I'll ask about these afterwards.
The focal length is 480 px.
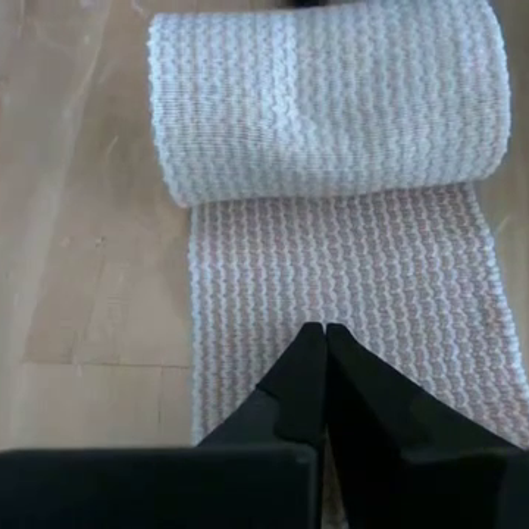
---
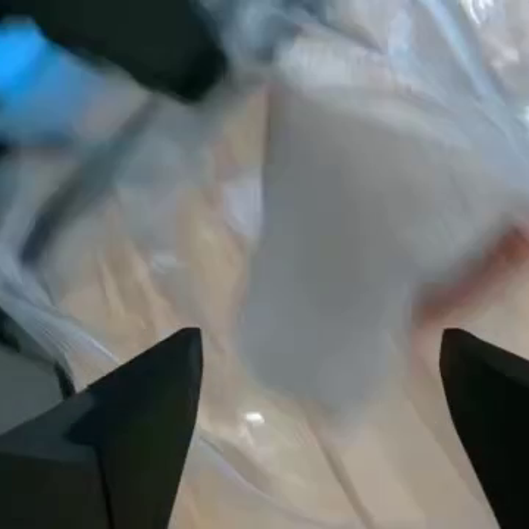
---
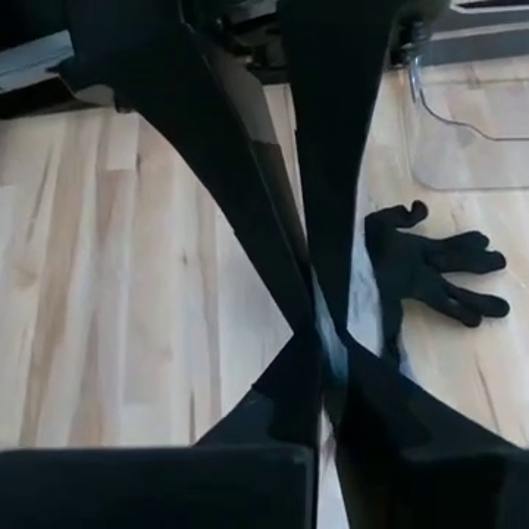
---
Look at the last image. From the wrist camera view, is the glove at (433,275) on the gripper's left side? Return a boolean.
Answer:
False
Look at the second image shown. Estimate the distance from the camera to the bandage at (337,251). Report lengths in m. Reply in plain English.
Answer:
Somewhere near 0.470 m.
